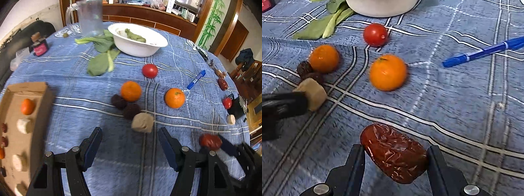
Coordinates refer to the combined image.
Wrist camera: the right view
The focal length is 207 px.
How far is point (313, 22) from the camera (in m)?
0.313
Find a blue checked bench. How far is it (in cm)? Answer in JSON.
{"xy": [463, 100], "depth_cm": 18.1}
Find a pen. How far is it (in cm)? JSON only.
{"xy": [484, 52], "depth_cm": 22.0}
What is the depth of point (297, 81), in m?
0.223
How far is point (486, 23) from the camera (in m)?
0.266
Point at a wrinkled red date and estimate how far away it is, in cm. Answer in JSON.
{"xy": [393, 153], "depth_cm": 10.8}
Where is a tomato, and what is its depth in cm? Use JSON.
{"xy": [375, 34], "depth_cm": 23.7}
